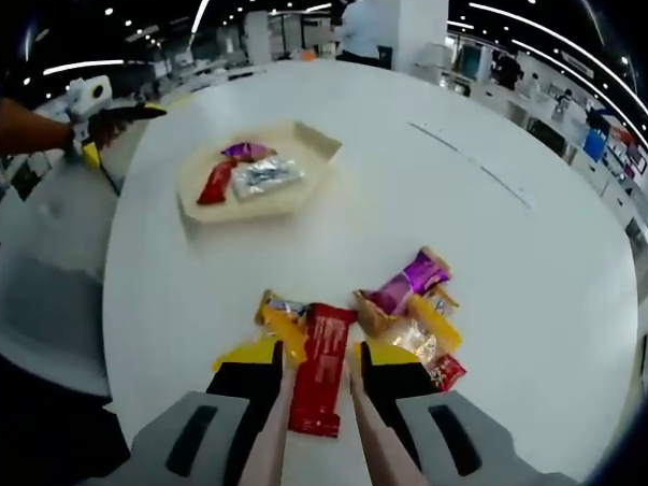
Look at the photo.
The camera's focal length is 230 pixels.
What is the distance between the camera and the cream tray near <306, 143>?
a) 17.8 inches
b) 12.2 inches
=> b
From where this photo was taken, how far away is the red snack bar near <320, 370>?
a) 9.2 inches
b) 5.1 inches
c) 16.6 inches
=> b
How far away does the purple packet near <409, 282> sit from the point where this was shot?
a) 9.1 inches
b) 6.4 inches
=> b
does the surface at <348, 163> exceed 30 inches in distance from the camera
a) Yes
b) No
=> b
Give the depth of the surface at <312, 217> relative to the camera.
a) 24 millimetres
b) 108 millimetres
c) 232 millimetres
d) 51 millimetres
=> c
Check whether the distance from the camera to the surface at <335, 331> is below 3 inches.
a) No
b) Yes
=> a
